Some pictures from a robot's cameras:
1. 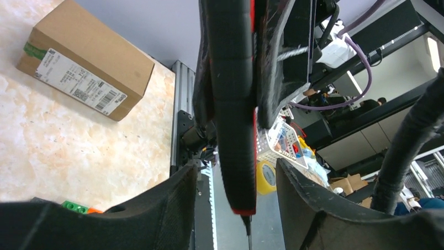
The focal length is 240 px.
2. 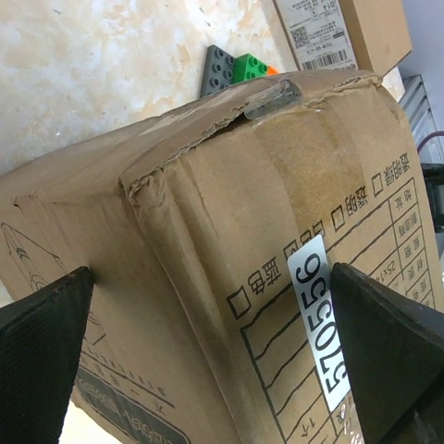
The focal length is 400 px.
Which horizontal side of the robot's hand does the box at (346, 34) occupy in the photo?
right
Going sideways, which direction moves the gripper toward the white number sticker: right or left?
right
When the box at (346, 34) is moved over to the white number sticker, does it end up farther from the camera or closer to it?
closer
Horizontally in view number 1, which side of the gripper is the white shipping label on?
left
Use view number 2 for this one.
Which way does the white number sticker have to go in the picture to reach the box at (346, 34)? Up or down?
up
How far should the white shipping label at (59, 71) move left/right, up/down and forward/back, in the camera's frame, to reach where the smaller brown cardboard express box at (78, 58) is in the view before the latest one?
right 4.3 cm; up 1.8 cm; back 1.6 cm
